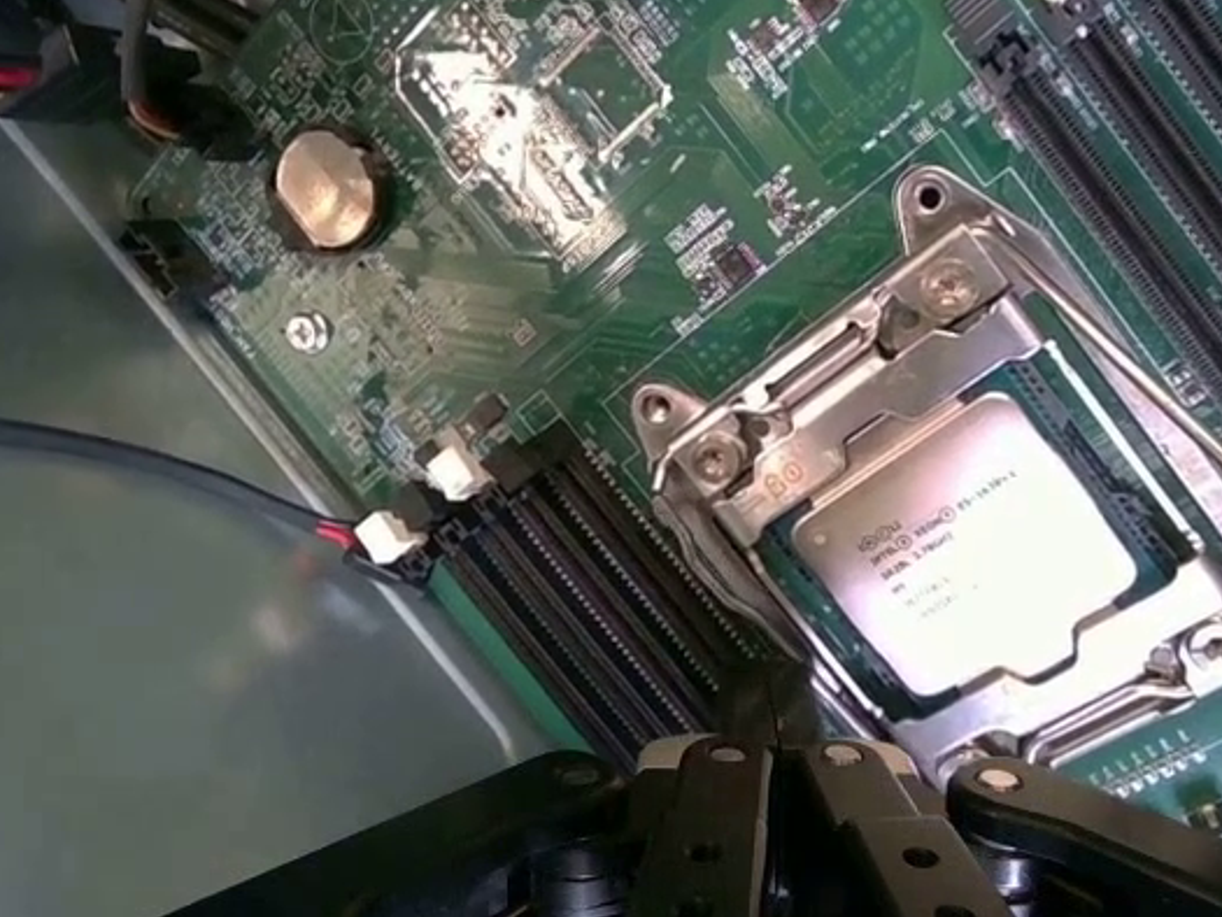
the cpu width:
4 centimeters
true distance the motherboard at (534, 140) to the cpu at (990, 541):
10 centimeters
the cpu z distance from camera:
15 centimeters
